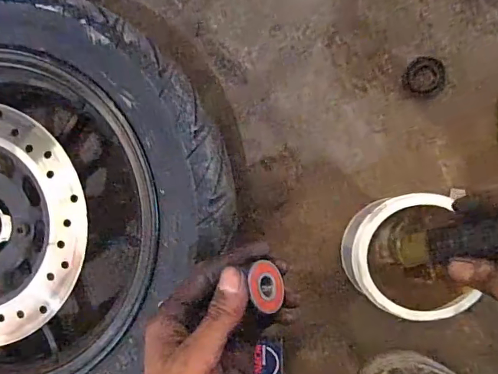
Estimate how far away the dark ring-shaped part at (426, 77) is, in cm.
42.1
